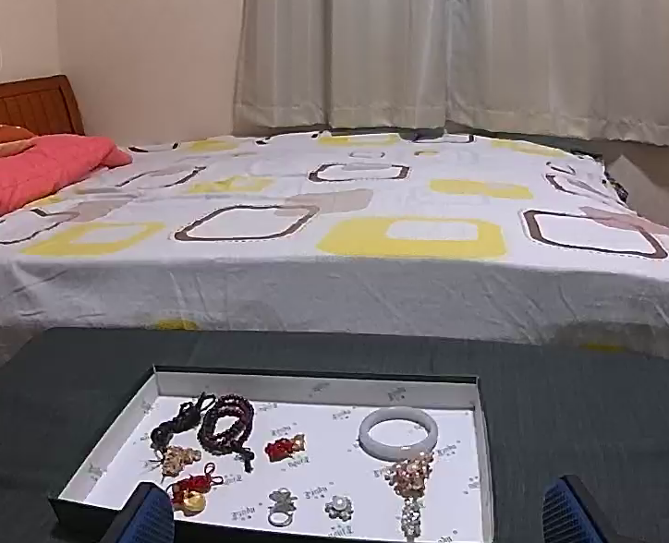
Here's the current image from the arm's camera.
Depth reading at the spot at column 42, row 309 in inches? 32.9
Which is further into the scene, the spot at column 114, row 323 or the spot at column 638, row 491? spot at column 114, row 323
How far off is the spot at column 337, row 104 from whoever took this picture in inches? 78.4
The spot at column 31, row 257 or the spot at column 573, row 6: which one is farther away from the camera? spot at column 573, row 6
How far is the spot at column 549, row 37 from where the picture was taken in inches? 68.7
